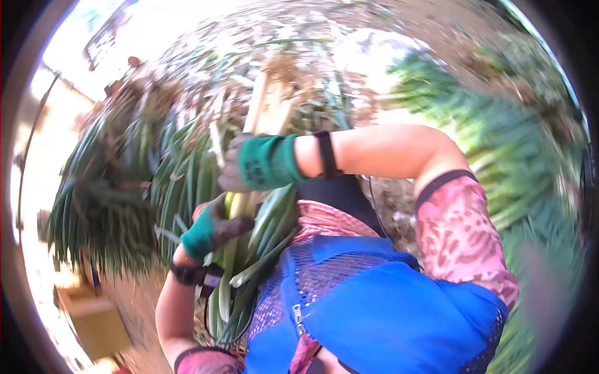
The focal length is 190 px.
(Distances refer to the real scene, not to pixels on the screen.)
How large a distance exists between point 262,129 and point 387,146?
200mm

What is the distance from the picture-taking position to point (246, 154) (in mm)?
272

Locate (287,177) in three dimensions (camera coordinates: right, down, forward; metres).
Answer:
(-0.024, -0.022, 0.278)

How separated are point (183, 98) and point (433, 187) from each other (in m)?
1.097

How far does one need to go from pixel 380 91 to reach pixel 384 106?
97mm

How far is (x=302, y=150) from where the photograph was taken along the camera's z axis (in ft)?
0.840

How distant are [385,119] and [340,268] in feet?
2.895

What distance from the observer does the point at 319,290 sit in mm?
220

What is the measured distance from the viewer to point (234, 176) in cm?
28.1

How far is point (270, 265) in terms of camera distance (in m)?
0.363

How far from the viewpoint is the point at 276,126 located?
11.65 inches

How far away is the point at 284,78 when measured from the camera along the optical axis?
0.286 m

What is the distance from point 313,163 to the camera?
0.846 feet

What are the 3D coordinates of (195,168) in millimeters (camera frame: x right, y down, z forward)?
(-395, -87, 624)

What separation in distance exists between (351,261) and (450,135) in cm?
77.0

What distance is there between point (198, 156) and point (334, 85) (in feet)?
2.660

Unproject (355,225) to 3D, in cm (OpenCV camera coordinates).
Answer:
(13.2, 8.5, 46.9)

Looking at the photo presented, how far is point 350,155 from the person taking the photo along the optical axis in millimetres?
244
